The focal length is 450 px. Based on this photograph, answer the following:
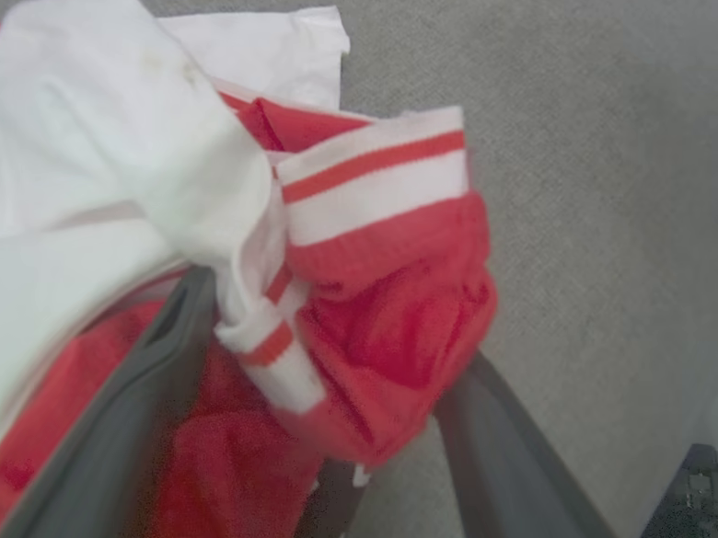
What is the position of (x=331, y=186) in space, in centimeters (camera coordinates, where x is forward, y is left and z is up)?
(8.6, 0.5, 1.6)

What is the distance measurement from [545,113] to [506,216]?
65 millimetres

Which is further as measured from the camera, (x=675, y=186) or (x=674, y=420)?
(x=675, y=186)

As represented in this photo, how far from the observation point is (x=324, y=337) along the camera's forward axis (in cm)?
8.9

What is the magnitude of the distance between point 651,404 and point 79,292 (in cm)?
19.5

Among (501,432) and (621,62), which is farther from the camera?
(621,62)

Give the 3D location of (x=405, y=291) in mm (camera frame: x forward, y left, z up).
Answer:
(84, -8, -4)

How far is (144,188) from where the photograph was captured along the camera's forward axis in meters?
0.085

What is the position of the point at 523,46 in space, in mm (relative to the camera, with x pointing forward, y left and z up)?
(227, -83, 113)

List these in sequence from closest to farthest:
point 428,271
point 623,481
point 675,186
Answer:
point 428,271 < point 623,481 < point 675,186

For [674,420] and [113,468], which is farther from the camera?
[674,420]

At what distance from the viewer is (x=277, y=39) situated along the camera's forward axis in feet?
0.613

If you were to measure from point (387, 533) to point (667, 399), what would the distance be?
120 mm

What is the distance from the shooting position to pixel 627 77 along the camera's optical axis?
0.239 meters

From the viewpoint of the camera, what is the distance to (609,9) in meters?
0.259

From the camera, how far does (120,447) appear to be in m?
0.062

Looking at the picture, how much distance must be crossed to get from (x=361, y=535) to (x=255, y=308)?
9.1cm

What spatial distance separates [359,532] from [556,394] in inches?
3.29

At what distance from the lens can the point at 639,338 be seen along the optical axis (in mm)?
186

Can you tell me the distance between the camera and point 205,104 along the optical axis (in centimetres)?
8.6

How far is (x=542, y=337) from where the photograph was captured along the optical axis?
0.173 metres

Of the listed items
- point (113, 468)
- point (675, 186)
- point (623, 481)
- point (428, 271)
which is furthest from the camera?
point (675, 186)

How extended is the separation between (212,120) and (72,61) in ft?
0.113
